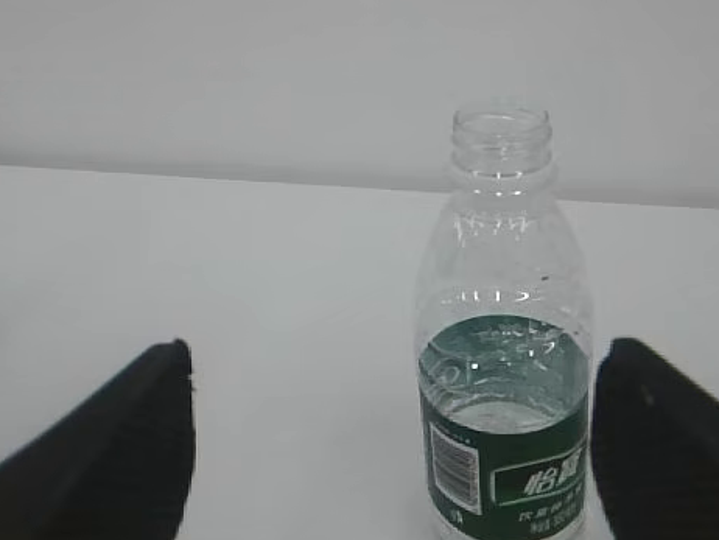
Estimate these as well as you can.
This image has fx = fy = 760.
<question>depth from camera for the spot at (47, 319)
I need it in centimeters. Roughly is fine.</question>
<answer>approx. 46 cm</answer>
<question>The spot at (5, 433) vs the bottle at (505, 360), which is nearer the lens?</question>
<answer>the bottle at (505, 360)</answer>
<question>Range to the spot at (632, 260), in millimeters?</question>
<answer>approx. 458 mm</answer>
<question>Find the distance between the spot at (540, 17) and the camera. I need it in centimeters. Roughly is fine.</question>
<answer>approx. 47 cm</answer>
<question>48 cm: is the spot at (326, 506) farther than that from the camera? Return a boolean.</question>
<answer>false</answer>
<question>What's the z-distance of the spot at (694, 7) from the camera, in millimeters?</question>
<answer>approx. 446 mm</answer>
